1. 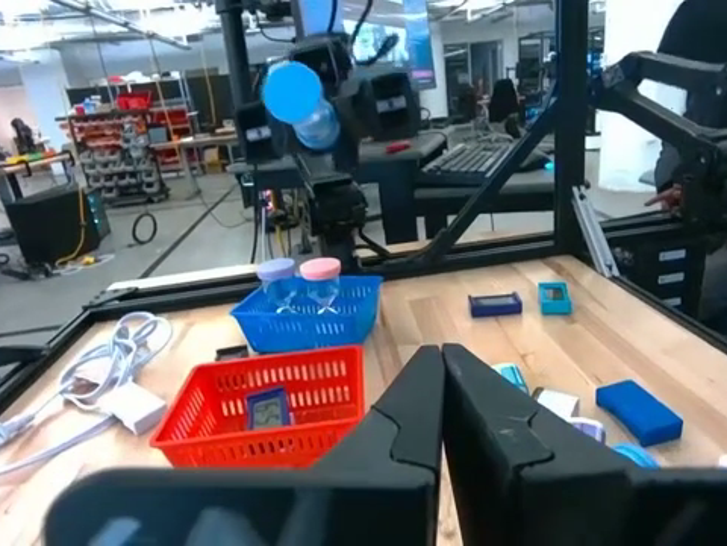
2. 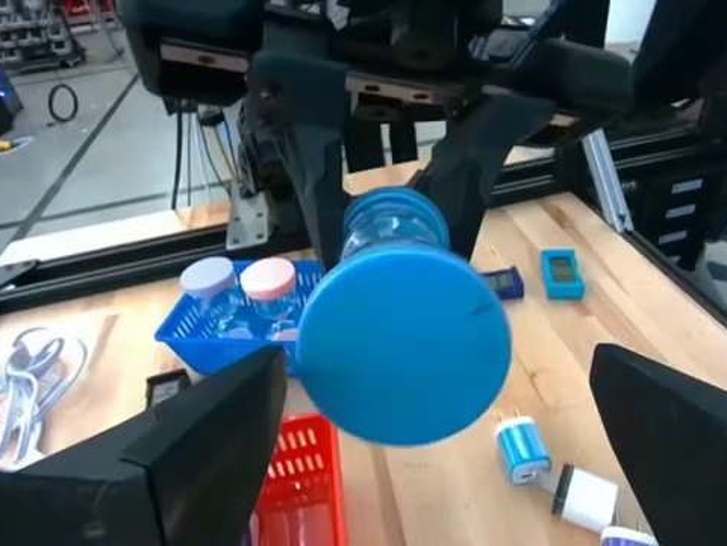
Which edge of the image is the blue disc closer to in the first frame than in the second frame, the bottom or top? Top
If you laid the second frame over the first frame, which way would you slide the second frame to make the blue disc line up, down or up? Up
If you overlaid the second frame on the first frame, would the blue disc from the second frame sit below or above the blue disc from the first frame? Below
